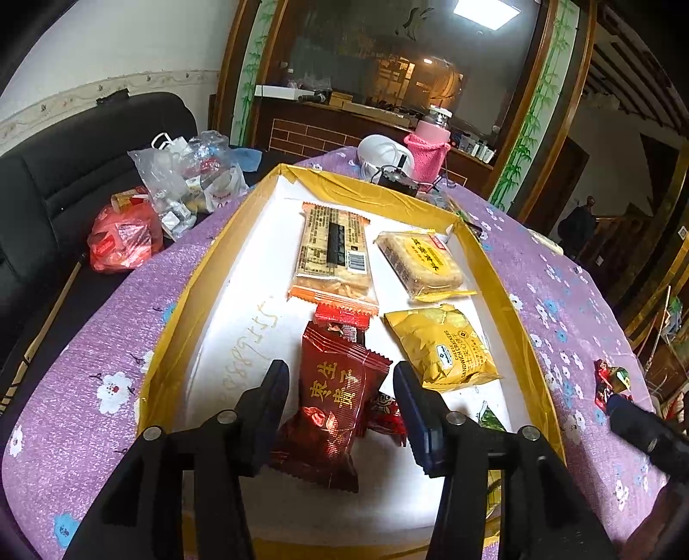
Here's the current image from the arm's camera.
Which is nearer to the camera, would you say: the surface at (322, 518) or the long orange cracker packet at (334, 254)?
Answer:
The surface at (322, 518)
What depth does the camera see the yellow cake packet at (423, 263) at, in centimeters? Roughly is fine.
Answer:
24 centimeters
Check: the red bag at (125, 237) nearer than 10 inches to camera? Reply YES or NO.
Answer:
NO
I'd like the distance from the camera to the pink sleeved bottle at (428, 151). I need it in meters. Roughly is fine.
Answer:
0.43 meters
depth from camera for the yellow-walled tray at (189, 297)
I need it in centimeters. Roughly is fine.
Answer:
12 centimeters
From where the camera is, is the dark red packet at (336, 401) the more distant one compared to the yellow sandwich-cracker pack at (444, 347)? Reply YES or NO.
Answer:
NO
